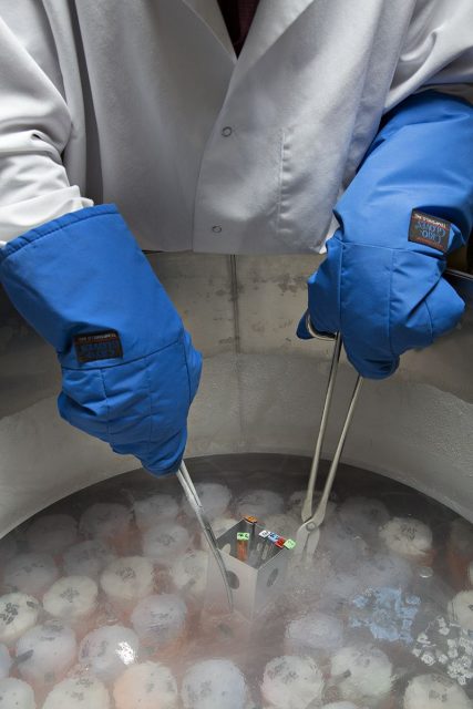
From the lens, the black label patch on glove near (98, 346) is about 1.34 meters away.
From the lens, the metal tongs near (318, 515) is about 1.64 meters away.
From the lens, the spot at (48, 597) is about 1.54 meters away.
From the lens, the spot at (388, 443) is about 1.81 meters away.
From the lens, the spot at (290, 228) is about 1.60 meters away.
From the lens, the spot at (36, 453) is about 1.73 meters away.
